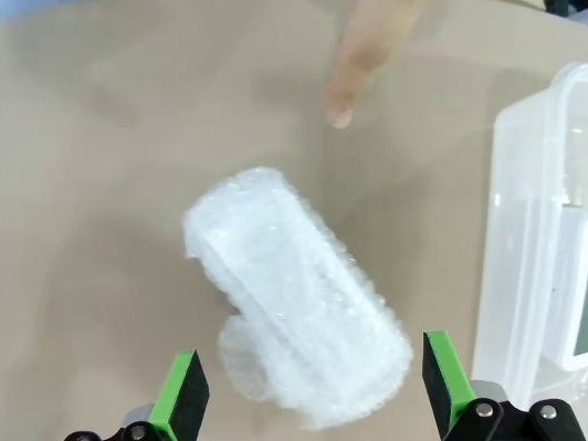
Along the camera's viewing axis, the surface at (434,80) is 0.272 m out.
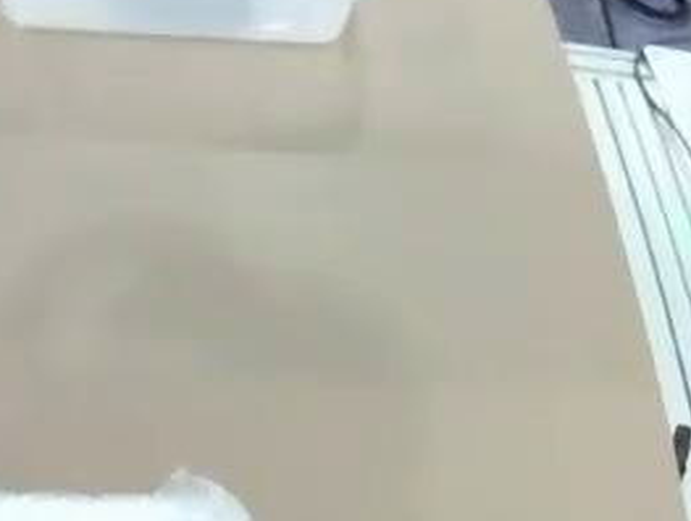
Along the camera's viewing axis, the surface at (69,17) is 0.770 m out.
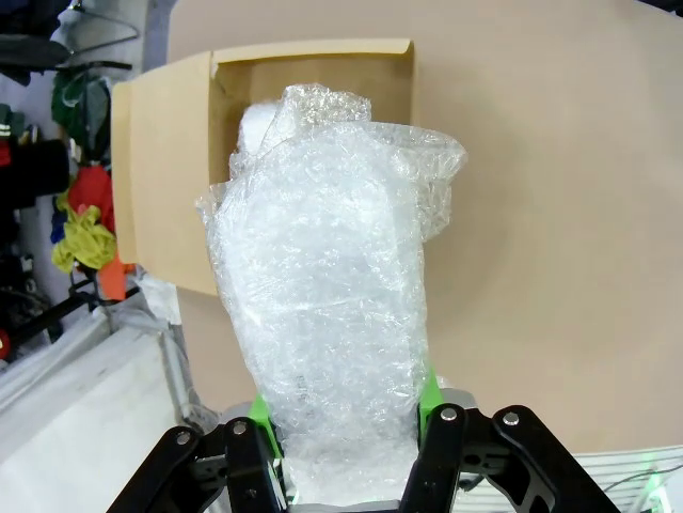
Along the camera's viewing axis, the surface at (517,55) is 0.327 m out.
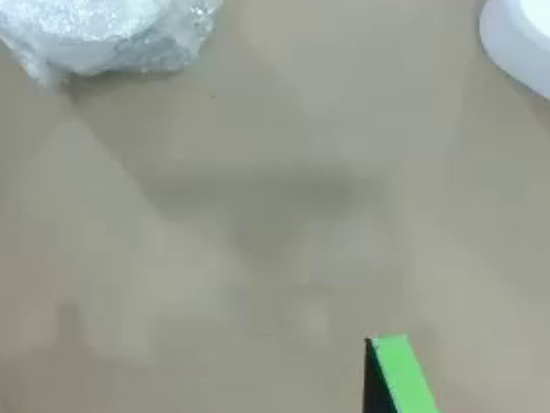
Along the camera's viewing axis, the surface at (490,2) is 0.234 m out.
